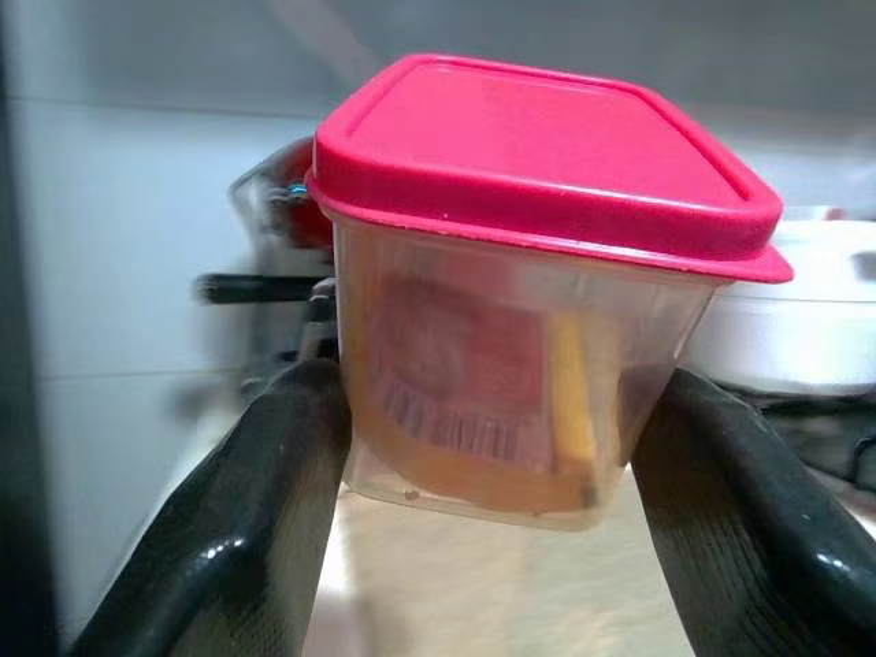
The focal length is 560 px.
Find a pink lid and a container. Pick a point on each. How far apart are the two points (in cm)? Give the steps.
Pink lid: pixel (530, 158), depth ≈ 7.3 cm
Container: pixel (542, 226), depth ≈ 6.6 cm
Offset across the image ≈ 1.0 cm
Depth offset = 7.3 − 6.6 = 0.7 cm
Total distance = √(offset across the image² + depth offset²) = √(1.0² + 0.7²) = 1.2 cm
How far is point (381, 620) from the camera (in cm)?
26.7
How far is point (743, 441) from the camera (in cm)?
6.9
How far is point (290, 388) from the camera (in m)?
0.09
